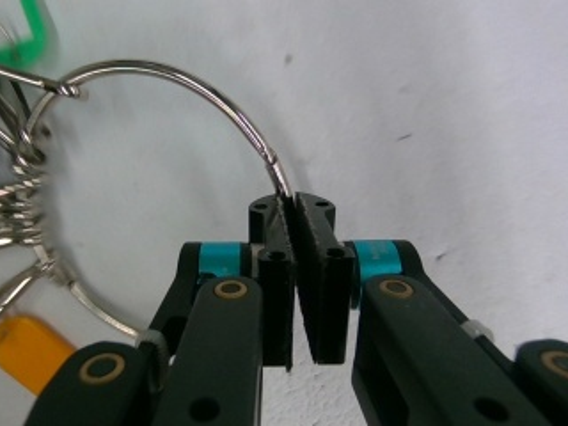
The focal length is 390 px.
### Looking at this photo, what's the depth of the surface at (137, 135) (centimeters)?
About 12.0 cm.

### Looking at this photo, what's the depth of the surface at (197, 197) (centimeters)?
About 12.4 cm.

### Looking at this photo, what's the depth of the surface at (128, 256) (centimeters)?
About 12.5 cm.

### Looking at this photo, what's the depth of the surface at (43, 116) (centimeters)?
About 11.2 cm.

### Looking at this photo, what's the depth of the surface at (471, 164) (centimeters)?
About 13.2 cm.

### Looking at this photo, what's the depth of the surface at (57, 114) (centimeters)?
About 11.6 cm.

